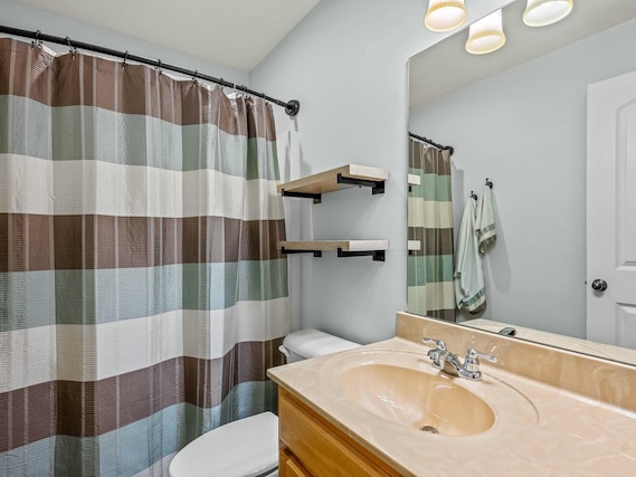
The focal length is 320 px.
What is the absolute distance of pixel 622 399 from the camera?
2.29 feet

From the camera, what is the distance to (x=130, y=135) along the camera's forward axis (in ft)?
4.54

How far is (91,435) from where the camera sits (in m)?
1.28

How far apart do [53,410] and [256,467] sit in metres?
0.83

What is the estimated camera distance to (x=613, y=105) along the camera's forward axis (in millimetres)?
725

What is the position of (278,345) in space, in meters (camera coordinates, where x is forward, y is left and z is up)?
(1.72, 0.21, -0.58)

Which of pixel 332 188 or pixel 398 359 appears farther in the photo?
pixel 332 188

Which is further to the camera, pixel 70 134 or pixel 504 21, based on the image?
pixel 70 134

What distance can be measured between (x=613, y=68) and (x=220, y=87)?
150 centimetres

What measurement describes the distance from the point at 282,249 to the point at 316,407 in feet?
3.19

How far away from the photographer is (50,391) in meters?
1.26

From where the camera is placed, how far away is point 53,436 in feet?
4.17

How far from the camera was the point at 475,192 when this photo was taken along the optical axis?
102 centimetres

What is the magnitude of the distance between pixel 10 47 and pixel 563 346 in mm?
2063

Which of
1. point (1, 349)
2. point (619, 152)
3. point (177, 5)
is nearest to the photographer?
point (619, 152)

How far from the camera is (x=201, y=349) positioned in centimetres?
148

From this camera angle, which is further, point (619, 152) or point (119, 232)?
point (119, 232)

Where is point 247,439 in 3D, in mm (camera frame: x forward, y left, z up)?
(1302, 285, -822)

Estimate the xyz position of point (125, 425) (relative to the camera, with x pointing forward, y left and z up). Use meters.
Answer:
(1.35, 0.79, -0.77)

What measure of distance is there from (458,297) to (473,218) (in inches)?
10.8

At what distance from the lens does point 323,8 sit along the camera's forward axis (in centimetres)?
161

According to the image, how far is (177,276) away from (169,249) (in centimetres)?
13

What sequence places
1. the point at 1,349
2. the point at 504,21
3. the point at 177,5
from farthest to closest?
the point at 177,5
the point at 1,349
the point at 504,21
